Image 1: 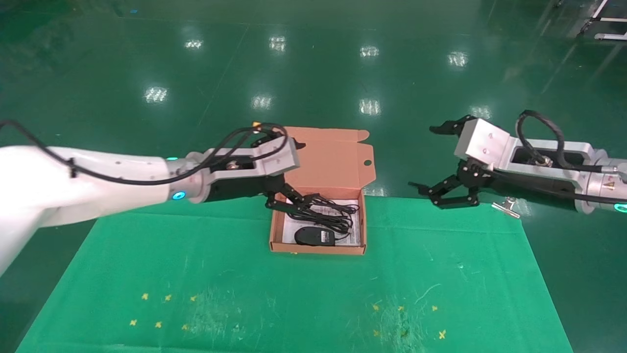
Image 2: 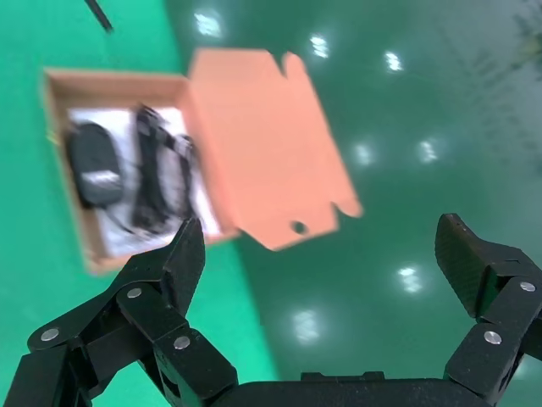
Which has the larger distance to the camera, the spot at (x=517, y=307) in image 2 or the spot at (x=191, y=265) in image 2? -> The spot at (x=191, y=265) in image 2.
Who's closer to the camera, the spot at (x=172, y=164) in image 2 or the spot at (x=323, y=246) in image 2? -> The spot at (x=172, y=164) in image 2.
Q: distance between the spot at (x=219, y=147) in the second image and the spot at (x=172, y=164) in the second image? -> ~7.3 centimetres.
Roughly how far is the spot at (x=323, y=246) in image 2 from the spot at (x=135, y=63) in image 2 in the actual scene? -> ~41.8 centimetres.
